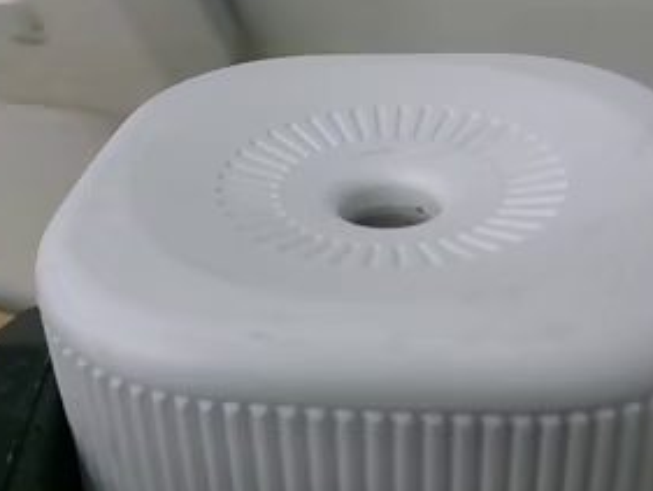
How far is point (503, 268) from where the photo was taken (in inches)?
2.55

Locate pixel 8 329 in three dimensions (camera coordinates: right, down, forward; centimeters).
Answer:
(-2.9, 0.8, 8.4)

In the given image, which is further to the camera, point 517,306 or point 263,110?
point 263,110

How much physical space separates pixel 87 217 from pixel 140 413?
1.8 centimetres

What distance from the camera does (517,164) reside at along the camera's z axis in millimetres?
79

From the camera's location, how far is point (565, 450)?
5.9cm

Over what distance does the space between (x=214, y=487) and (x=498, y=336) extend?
0.072ft

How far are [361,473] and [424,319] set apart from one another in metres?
0.011

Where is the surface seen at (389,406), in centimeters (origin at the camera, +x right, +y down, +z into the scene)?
(0.4, 1.0, 5.8)

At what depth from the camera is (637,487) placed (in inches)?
2.44

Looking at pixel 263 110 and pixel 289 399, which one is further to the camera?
pixel 263 110

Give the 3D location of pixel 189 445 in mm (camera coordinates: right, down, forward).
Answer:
(-9, 14, 62)

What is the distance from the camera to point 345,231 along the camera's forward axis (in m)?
0.071

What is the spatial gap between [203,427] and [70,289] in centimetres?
1.4

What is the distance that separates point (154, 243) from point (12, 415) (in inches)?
0.70

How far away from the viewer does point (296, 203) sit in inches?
2.93

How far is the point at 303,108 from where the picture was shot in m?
0.091

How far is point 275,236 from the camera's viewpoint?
0.069 metres

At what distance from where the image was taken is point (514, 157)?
0.080 meters
